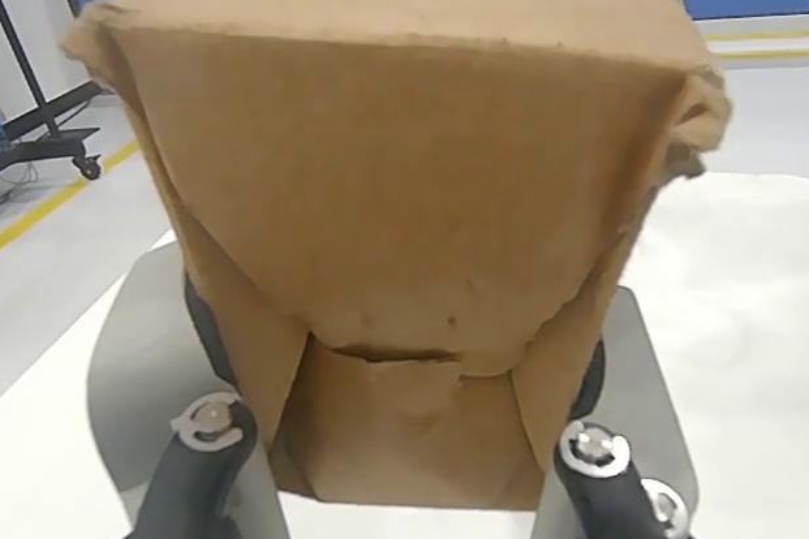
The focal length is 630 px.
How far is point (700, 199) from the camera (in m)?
0.550
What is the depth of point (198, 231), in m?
0.094
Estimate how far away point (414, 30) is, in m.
0.070
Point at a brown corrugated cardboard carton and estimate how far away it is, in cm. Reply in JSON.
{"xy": [412, 134], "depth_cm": 7.7}
